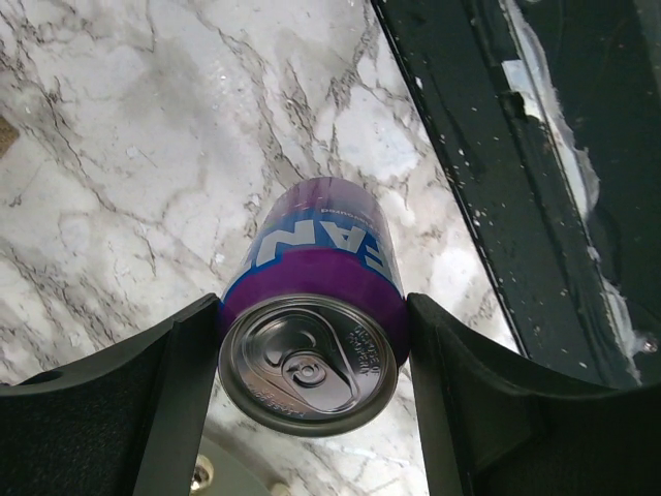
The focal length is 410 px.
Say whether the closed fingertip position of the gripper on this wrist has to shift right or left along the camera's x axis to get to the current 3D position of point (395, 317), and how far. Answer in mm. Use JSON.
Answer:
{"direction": "right", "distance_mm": 27}

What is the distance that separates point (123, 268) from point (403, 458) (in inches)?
10.88

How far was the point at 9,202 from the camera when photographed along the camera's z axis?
0.253 meters

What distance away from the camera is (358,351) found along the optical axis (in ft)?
0.398

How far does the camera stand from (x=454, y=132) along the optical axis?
0.240m

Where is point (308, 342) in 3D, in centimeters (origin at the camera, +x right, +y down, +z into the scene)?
(-0.6, 2.1, 9.7)

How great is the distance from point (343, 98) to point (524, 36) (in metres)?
0.106

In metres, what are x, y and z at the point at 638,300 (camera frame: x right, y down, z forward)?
(0.204, 0.031, 0.268)

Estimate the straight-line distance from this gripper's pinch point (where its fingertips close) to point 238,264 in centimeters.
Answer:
12.8

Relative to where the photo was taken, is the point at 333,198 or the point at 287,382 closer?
the point at 287,382

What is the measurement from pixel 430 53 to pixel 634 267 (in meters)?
0.190

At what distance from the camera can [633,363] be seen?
0.927ft

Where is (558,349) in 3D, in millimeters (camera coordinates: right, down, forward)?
(158, 68, 282)

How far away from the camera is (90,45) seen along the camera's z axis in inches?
8.92

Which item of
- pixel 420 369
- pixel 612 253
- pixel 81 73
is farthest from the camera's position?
pixel 612 253

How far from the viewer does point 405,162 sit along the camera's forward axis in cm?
24.5

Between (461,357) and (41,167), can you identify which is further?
(41,167)

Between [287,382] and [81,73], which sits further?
[81,73]

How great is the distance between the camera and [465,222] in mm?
256

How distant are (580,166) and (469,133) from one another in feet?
0.233

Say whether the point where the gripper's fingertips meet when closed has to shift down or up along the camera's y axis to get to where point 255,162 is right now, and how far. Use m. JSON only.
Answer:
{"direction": "up", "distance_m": 0.073}

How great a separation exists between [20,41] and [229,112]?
122mm

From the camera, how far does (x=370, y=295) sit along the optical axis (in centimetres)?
12.4

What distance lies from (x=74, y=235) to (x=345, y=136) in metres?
0.184

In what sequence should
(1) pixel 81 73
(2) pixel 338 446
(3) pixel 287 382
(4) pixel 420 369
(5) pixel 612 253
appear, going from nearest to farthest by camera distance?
1. (2) pixel 338 446
2. (3) pixel 287 382
3. (4) pixel 420 369
4. (1) pixel 81 73
5. (5) pixel 612 253

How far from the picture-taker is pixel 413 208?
0.831 feet

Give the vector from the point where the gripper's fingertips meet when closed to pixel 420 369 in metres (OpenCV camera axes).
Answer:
(0.034, 0.018, -0.022)
